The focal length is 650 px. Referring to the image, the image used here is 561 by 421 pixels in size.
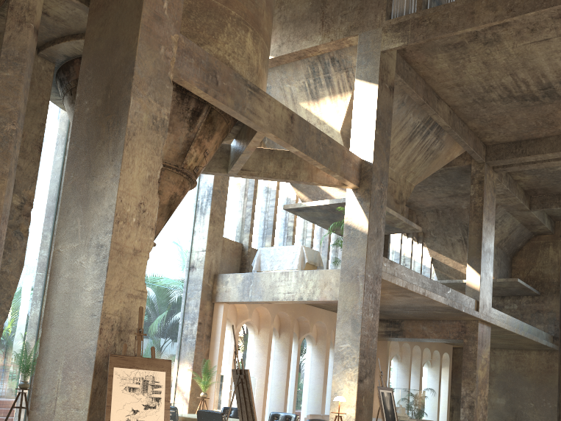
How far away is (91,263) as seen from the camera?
7542mm

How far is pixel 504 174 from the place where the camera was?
2211cm

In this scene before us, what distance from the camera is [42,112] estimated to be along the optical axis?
36.1 ft

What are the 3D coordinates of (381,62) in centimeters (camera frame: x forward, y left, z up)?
(1459, -224, 322)

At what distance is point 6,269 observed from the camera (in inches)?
401

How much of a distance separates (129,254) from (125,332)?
907 mm

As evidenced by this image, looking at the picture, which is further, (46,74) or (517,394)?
(517,394)

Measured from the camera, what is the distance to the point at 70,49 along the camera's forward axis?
10.8m

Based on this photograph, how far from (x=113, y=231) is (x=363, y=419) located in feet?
24.6

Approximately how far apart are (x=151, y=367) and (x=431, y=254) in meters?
21.2

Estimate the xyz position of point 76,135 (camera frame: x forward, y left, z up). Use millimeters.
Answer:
(8377, 2548, 926)

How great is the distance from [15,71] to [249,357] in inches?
1899

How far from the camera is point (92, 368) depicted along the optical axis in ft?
23.2

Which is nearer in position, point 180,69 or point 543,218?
point 180,69

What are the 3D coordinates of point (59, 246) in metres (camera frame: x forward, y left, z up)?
(7.99, 2.69, -0.44)

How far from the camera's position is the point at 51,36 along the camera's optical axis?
10.7 metres

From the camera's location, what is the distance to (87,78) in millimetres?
8553

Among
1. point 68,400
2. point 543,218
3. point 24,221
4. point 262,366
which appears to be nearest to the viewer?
point 68,400

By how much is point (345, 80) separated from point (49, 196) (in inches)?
1152

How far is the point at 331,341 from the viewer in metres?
20.5

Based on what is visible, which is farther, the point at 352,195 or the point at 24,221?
the point at 352,195

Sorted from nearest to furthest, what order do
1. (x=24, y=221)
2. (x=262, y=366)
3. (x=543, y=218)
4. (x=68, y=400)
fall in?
(x=68, y=400)
(x=24, y=221)
(x=262, y=366)
(x=543, y=218)

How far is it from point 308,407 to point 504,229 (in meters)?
11.7
